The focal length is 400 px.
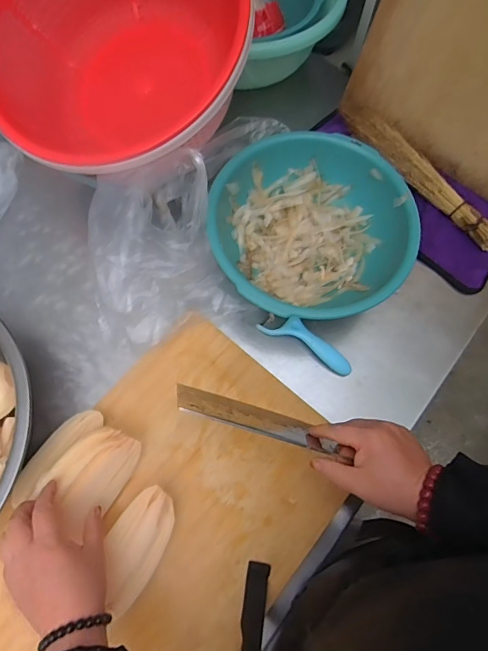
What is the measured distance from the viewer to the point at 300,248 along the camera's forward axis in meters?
0.622

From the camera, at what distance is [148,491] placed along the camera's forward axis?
0.482 m

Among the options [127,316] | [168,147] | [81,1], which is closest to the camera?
[168,147]

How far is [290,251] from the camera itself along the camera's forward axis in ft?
2.050

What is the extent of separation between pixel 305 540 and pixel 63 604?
274 millimetres

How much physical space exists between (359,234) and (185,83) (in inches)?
13.54

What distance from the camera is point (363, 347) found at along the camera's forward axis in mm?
607

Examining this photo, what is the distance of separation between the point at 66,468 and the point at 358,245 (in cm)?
50.1

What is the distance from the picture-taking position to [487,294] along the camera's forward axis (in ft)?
2.057

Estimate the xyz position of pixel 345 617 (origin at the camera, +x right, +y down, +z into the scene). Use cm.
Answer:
(7.5, 21.7, 30.6)

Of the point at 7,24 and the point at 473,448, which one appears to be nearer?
the point at 7,24

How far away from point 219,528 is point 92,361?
0.934ft

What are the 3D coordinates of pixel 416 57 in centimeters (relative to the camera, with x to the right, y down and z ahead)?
(26.3, -40.9, 61.3)

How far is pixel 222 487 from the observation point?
0.514m

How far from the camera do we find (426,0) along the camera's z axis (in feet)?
1.845

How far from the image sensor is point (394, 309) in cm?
62.3

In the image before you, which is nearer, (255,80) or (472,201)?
(472,201)

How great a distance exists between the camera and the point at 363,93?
2.243 ft

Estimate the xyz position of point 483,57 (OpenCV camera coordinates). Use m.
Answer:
(0.335, -0.375, 0.565)

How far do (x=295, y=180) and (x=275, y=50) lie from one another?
24.5 cm

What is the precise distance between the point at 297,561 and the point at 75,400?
1.167ft

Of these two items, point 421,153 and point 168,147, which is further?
point 421,153

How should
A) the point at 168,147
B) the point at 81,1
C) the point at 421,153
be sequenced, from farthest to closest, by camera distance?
the point at 421,153
the point at 81,1
the point at 168,147
